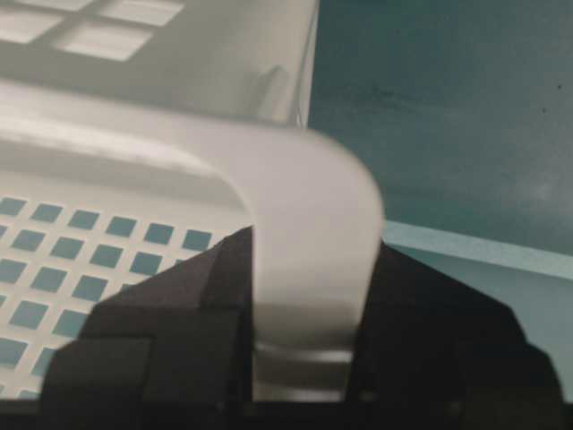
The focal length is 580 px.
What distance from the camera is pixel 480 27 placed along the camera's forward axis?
202 mm

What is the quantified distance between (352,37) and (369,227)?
0.138m

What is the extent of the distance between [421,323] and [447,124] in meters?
0.145

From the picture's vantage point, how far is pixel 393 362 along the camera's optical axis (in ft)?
0.286

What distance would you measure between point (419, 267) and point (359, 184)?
38mm

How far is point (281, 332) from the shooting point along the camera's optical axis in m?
0.107

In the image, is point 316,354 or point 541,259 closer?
point 316,354

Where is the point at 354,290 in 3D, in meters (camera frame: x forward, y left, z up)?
(0.099, -0.012, -0.011)

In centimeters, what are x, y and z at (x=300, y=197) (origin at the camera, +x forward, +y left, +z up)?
(9.0, -0.3, 0.4)

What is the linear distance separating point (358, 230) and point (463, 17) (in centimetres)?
14.0

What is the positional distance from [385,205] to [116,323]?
17.4 centimetres

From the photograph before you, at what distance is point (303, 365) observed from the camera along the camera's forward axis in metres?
0.111

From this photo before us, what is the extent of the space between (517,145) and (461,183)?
0.084ft

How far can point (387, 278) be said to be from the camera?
113 mm

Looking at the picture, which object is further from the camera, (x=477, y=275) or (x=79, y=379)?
(x=477, y=275)

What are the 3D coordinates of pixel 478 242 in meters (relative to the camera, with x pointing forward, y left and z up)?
(0.251, -0.084, -0.008)

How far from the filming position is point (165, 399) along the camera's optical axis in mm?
78

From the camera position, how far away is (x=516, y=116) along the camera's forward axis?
0.217 metres

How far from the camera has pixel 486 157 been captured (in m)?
0.229

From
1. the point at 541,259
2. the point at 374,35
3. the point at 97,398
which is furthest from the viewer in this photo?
the point at 541,259

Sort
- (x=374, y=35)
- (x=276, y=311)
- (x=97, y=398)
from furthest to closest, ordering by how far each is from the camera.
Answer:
1. (x=374, y=35)
2. (x=276, y=311)
3. (x=97, y=398)

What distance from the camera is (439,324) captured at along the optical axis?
0.316 feet
